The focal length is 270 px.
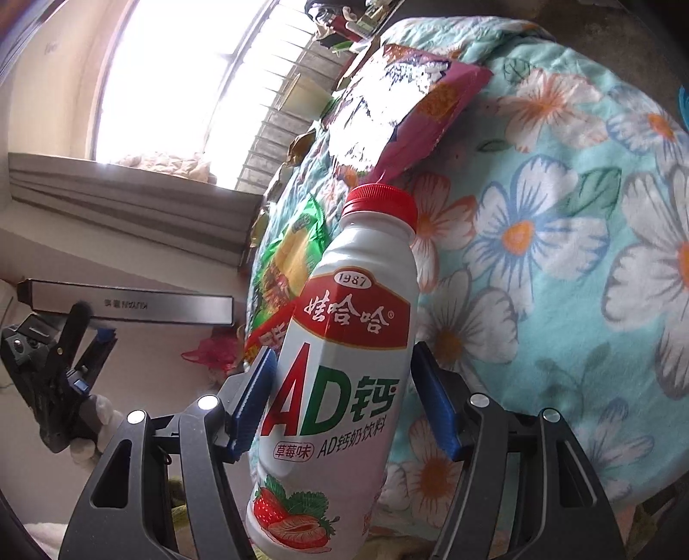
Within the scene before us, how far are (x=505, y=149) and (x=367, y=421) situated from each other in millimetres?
140

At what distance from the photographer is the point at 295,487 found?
0.073 metres

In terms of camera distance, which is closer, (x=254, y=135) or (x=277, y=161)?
(x=254, y=135)

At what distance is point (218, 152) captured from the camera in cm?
204.8

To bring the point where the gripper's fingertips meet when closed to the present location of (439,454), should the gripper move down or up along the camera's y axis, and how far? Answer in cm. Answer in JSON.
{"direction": "down", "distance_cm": 4.5}

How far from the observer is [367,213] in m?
0.104

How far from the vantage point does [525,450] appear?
0.177 feet

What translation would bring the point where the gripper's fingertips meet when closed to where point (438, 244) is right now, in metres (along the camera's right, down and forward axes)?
(0.052, -0.059, 0.009)

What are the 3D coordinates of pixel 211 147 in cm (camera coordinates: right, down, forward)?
(-120.2, -126.2, 199.2)

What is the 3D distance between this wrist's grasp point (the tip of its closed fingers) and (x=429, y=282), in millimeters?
60

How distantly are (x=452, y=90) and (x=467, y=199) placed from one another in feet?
0.212

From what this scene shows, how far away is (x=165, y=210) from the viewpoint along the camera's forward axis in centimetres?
126.0

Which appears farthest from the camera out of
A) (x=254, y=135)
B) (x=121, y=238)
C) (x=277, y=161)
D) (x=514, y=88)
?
(x=277, y=161)

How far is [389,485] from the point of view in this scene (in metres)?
0.125

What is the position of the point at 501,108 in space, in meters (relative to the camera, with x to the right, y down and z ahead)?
(0.093, -0.102, 0.107)

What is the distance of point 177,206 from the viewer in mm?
1300

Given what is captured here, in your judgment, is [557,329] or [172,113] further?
[172,113]

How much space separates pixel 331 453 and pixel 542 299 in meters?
0.092

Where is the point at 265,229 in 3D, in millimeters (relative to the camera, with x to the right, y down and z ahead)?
(-172, -124, 578)

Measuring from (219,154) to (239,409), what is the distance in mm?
2598

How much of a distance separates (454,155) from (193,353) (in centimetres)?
166.0

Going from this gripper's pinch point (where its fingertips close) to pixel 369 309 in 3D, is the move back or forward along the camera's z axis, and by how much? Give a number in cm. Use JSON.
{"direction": "back", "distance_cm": 3.9}

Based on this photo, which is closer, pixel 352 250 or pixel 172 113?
pixel 352 250

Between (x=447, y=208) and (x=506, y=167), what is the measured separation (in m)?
0.043

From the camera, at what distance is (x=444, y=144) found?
0.483ft

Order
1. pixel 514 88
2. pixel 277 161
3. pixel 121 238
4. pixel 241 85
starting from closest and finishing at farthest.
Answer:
1. pixel 514 88
2. pixel 121 238
3. pixel 241 85
4. pixel 277 161

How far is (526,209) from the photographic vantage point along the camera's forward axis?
0.090m
